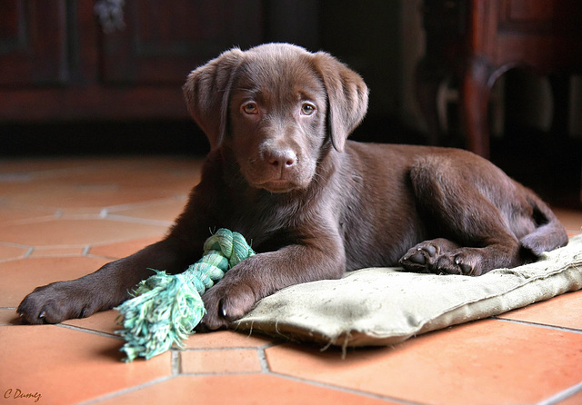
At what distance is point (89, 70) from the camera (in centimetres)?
615

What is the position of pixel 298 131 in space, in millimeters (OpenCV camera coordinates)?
(26, -239, 2291)

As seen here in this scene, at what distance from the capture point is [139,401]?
1.50 m

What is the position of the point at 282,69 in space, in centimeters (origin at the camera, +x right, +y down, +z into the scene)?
(-3, -46, 236)

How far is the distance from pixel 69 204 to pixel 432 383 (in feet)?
10.6

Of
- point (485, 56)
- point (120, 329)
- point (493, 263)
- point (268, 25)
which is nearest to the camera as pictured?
point (120, 329)

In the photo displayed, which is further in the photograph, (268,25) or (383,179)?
(268,25)

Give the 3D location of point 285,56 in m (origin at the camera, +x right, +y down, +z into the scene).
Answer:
(-0.02, -0.52, 2.42)

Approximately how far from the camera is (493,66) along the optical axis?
3939 millimetres

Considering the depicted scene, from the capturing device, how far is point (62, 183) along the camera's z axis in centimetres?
511

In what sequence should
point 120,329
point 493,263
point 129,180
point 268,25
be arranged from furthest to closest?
point 268,25 → point 129,180 → point 493,263 → point 120,329

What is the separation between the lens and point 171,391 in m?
1.55

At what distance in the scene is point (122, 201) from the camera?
14.5 feet

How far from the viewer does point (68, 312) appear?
2051mm

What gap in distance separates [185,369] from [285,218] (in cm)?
84

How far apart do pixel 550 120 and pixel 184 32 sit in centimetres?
327

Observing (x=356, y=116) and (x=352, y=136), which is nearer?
(x=356, y=116)

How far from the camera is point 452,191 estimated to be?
2.65 meters

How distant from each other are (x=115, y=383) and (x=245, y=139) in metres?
1.00

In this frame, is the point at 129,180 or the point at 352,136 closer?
the point at 129,180

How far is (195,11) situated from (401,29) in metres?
1.90

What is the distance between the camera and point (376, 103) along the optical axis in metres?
6.72

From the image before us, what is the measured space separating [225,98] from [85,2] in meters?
4.22
